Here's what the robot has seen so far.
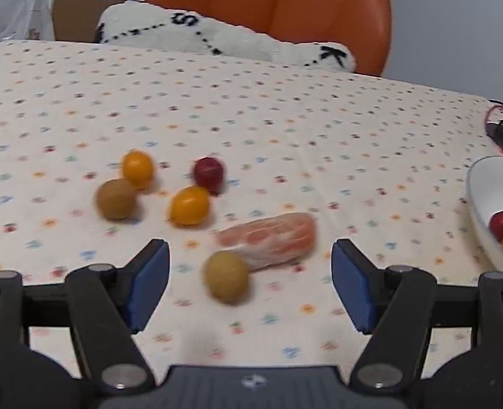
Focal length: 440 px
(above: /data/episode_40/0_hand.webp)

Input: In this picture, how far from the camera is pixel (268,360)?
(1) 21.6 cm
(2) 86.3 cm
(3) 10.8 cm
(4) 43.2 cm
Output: 1
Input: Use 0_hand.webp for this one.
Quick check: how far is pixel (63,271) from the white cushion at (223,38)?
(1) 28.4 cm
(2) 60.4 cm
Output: 2
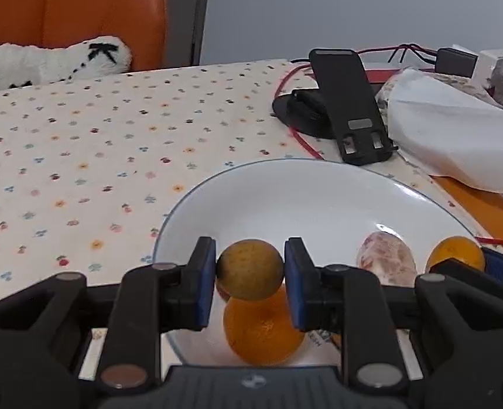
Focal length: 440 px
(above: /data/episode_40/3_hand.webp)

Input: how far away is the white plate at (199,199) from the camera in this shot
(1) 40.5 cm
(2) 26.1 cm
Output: 2
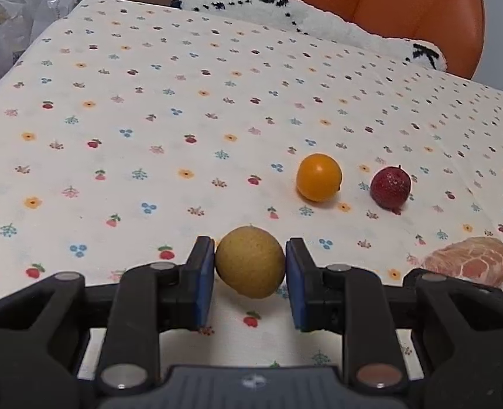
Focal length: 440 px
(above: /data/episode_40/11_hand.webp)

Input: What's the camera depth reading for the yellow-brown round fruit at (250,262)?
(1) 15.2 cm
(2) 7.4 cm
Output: 1
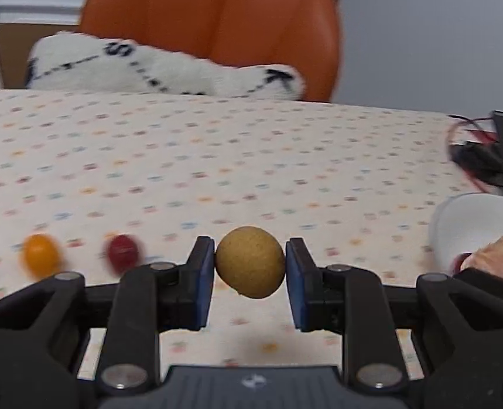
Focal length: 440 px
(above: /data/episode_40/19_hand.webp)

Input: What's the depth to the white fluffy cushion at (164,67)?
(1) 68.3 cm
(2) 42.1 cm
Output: 1
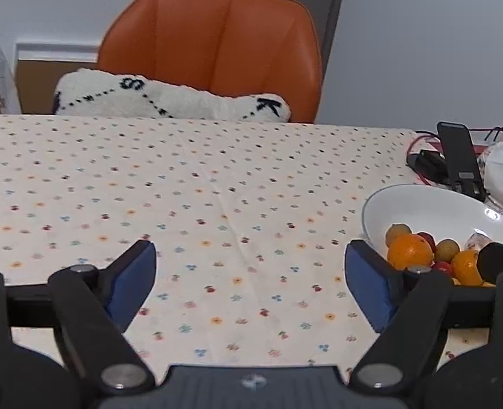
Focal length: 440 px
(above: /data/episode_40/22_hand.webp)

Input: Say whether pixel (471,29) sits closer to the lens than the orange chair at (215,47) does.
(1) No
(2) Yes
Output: 1
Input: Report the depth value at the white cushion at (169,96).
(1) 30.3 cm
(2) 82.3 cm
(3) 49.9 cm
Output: 2
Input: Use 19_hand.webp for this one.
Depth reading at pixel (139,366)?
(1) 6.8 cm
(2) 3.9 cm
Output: 1
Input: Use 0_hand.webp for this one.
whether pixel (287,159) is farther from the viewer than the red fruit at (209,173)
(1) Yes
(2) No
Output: 1
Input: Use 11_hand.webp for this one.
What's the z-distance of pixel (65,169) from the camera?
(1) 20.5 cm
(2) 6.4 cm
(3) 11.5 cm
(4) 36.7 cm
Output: 1
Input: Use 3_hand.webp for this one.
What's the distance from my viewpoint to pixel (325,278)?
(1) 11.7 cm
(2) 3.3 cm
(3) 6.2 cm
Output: 1
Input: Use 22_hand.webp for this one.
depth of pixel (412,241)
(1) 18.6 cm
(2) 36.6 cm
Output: 2
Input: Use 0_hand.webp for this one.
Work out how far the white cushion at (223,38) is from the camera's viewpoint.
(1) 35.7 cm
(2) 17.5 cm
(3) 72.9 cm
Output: 3
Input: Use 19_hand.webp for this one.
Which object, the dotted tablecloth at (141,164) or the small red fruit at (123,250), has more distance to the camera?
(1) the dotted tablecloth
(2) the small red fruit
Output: 1
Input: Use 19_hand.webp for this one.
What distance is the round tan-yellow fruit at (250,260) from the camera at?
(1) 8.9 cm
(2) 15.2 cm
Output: 2
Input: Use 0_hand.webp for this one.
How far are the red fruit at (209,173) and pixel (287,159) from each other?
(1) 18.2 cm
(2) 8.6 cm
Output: 2
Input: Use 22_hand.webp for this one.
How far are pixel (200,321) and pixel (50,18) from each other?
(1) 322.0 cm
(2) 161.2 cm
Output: 2
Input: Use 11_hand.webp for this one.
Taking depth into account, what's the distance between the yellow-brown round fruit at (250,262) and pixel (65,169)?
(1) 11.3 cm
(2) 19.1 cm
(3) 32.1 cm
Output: 1
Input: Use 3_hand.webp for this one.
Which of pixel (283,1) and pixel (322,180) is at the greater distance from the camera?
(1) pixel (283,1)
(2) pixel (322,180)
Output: 1
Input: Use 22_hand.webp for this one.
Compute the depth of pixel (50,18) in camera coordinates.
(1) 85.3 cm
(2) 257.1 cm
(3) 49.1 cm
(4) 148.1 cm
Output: 4
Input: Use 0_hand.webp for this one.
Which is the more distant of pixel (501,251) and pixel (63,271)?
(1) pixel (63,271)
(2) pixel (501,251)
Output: 2
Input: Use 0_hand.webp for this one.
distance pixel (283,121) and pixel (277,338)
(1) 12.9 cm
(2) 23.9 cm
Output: 2
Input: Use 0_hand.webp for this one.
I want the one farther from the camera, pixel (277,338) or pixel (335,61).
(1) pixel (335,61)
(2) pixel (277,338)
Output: 1
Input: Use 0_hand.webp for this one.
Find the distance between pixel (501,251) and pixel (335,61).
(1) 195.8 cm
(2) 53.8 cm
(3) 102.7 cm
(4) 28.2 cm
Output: 2
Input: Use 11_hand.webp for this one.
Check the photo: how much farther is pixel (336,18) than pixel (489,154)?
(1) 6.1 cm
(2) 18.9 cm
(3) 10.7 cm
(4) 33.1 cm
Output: 4
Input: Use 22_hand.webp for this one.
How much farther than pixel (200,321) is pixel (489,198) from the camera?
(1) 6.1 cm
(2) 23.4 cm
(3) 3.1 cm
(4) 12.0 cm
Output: 2
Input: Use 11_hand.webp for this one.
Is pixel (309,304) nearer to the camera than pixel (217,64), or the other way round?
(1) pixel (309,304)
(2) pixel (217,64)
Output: 1
